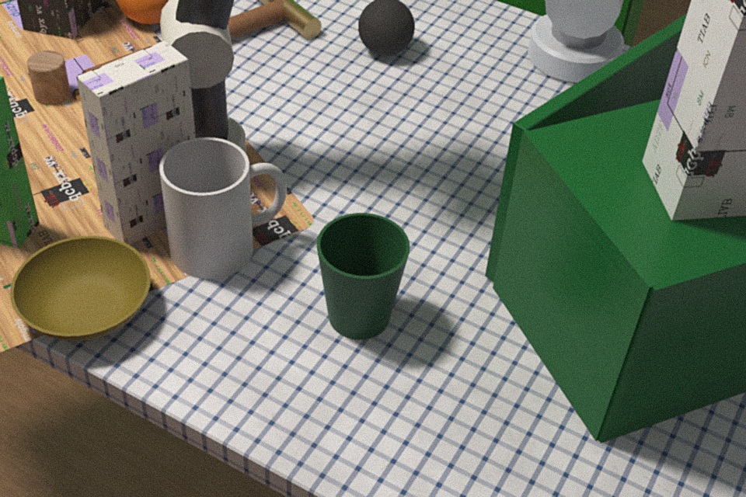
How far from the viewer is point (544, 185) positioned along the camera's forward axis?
0.83 m

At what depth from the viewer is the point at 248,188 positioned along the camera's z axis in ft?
3.03

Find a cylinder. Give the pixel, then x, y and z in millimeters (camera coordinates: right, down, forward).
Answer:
(49, 78), at (-345, -182, 1106)

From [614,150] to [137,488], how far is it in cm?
116.9

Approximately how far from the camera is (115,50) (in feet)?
3.97

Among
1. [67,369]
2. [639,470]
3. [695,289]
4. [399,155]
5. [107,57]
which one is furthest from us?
[107,57]

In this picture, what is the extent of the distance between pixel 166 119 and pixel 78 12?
1.223ft

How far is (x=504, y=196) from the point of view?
90.2cm

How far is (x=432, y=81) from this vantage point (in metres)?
1.20

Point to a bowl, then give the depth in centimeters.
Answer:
[80, 287], 94.1 centimeters

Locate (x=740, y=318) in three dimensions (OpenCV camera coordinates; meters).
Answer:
(0.285, 0.054, 0.803)

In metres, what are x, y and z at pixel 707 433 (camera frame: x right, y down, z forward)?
(0.279, 0.155, 0.867)

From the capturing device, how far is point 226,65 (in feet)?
3.15

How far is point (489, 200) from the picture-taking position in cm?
105.8

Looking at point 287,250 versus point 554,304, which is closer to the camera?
point 554,304

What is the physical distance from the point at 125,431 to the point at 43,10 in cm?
84.5

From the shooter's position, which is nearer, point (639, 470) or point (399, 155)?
point (639, 470)

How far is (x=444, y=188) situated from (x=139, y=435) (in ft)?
3.13

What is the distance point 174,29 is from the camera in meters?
0.94
